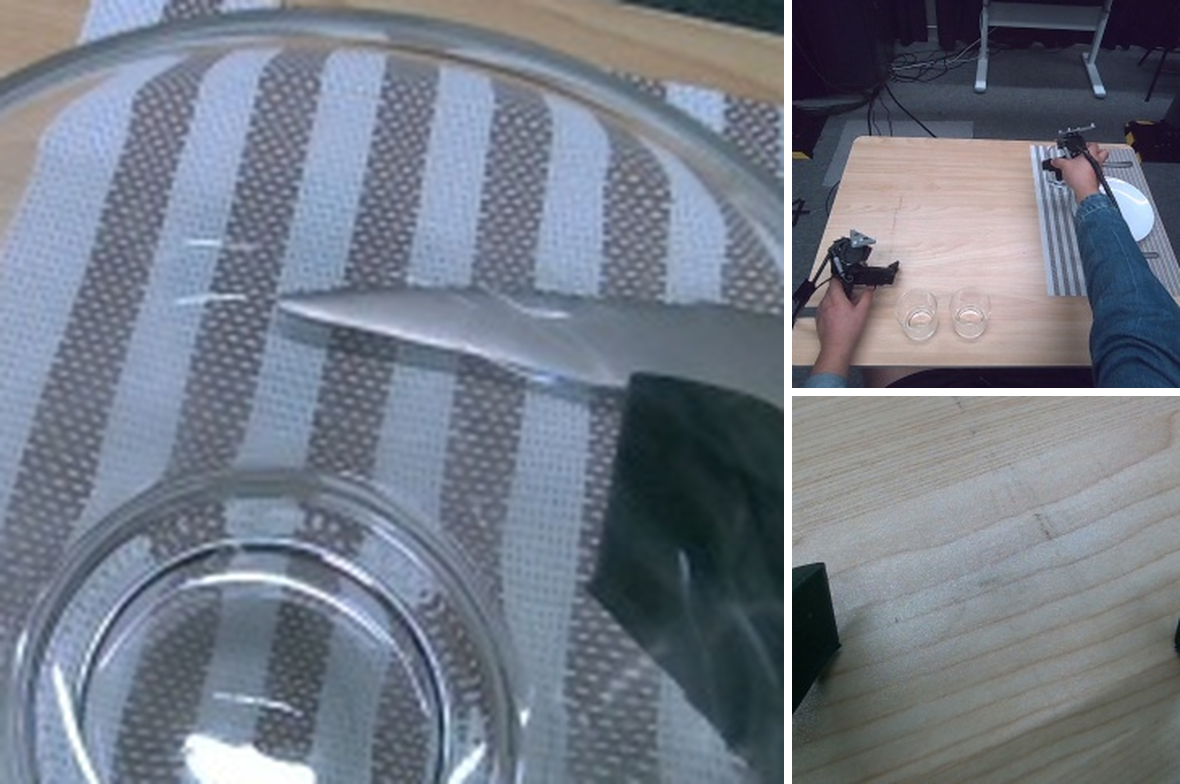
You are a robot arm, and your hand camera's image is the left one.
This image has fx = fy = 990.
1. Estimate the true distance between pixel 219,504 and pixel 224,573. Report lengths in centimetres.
About 1.2 centimetres, straight-line.
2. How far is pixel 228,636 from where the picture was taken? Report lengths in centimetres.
Close to 14.0 centimetres.
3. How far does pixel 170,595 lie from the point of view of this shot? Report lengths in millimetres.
142 millimetres.
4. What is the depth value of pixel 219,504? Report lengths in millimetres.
Approximately 153 millimetres.
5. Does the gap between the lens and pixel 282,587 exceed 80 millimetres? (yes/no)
Yes
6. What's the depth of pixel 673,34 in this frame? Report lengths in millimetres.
About 217 millimetres.
